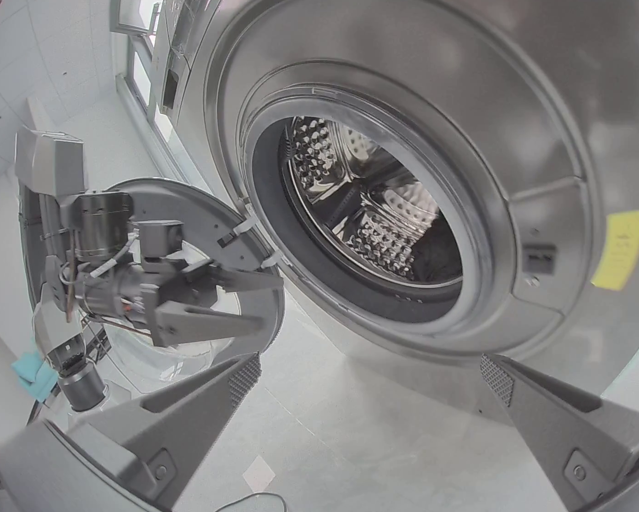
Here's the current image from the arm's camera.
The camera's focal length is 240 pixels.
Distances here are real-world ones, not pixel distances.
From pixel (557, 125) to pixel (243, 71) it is 24.0 cm.
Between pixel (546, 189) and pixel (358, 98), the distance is 12.0 cm.
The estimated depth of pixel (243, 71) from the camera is 18.0 cm.
